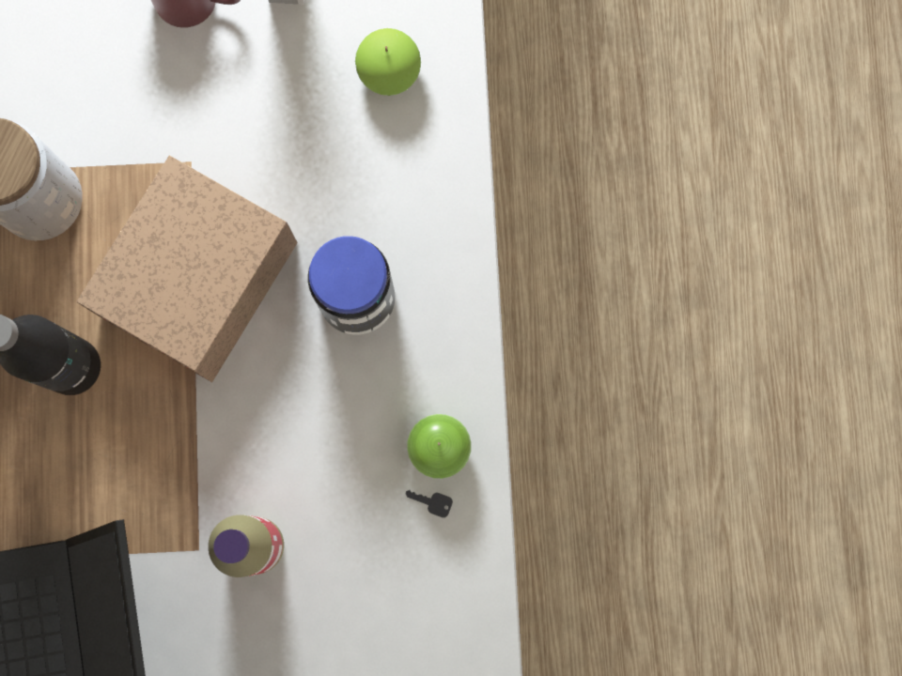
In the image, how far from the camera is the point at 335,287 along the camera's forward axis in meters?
1.232

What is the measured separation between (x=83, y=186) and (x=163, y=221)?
15.2 centimetres

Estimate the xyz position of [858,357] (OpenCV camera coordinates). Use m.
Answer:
(0.699, 0.033, 2.272)

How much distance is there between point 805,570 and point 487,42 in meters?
1.067

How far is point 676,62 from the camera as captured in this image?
2.352m

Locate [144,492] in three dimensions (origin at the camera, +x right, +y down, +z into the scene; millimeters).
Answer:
(-308, 155, 1329)

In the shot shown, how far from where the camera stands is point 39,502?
132.8cm

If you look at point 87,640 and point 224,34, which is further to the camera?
point 224,34

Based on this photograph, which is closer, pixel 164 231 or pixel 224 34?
pixel 164 231

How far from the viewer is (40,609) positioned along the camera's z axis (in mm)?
1300

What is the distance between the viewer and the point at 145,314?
4.147 ft

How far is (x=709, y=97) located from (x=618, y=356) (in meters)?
0.493

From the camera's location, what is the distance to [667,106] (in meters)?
2.339

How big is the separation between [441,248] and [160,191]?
0.289 m

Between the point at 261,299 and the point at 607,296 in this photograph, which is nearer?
the point at 261,299

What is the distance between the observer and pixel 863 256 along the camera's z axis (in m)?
2.298

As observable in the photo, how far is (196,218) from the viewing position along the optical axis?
127.8 centimetres
